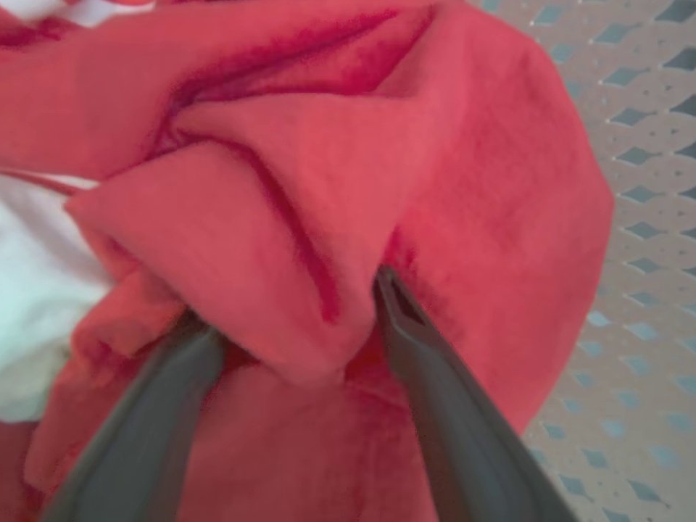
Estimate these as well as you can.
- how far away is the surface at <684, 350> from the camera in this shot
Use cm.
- 12.0 centimetres
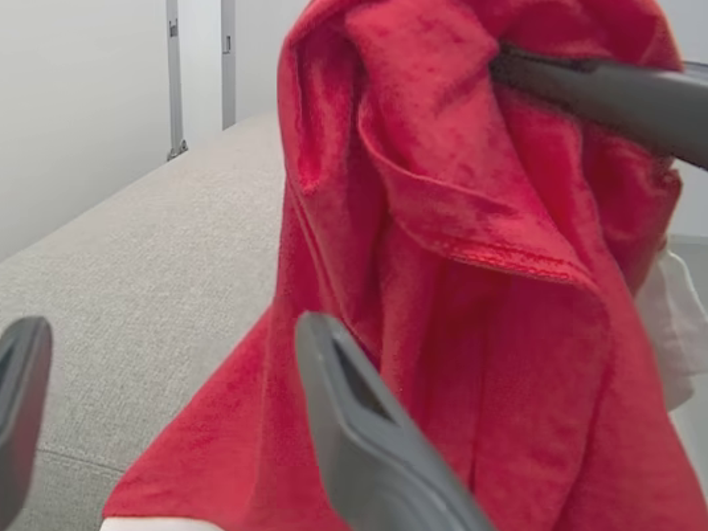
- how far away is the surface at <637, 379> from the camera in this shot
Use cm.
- 19.3 centimetres
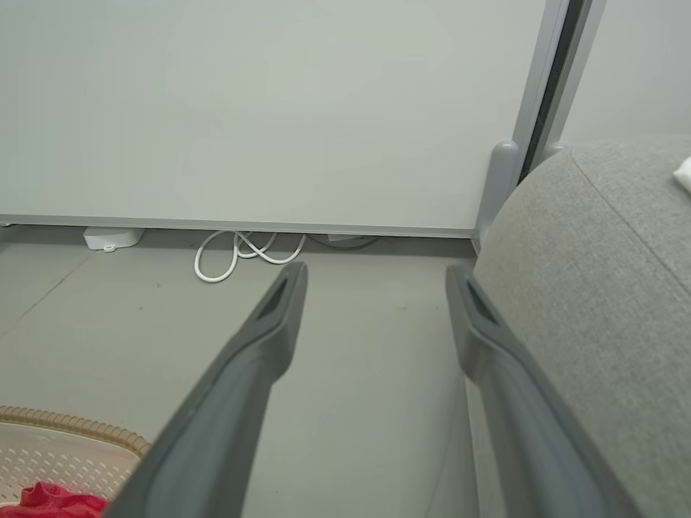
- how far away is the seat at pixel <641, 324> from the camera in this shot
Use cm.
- 13.4 centimetres
